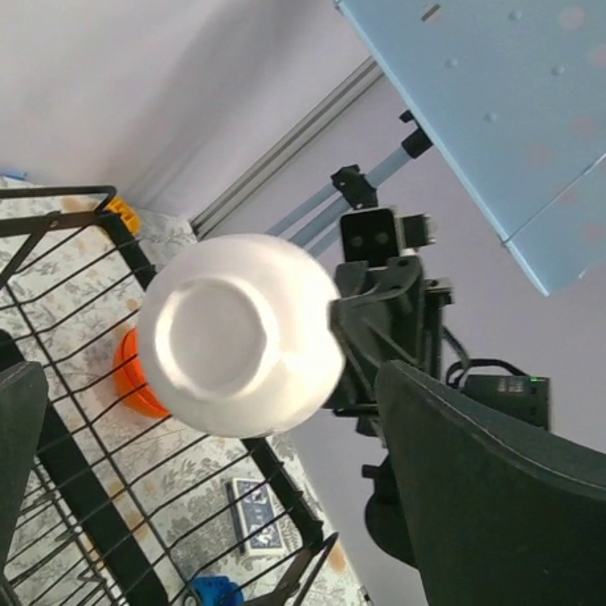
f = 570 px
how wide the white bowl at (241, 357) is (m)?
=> 0.09 meters
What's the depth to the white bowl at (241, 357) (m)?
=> 0.26 meters
